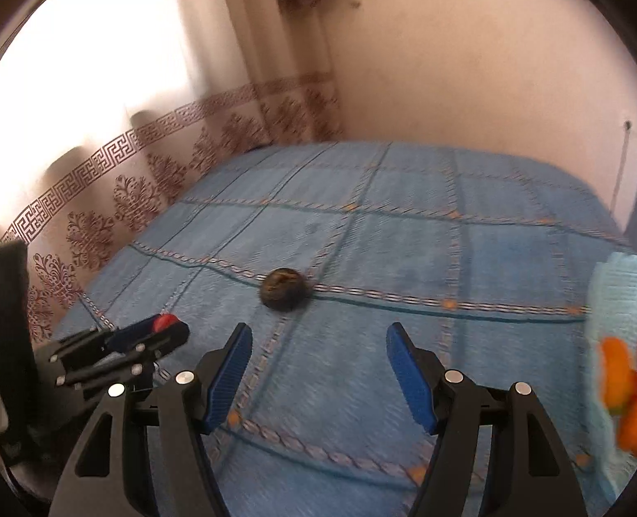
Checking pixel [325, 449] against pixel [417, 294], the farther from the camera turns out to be pixel [417, 294].
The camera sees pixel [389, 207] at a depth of 29 centimetres.
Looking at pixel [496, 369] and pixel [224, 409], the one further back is pixel [496, 369].
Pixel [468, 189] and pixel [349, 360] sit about 28 centimetres from each other.
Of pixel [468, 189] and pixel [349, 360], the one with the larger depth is pixel [468, 189].
